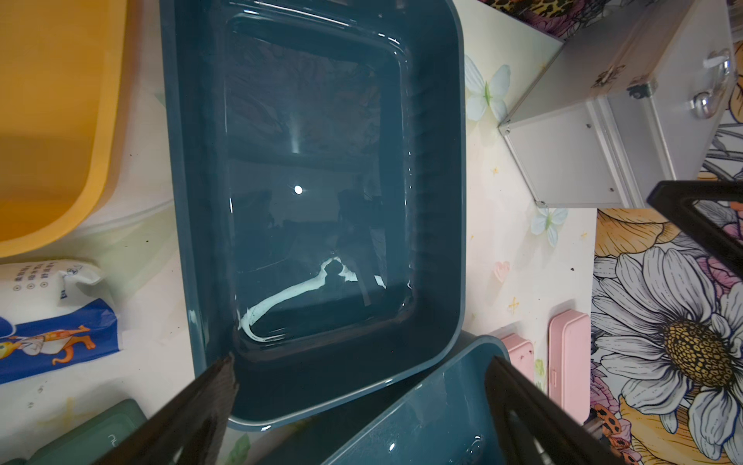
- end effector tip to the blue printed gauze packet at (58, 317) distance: 219 millimetres
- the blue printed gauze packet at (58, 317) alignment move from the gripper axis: 204 millimetres left, 42 millimetres down
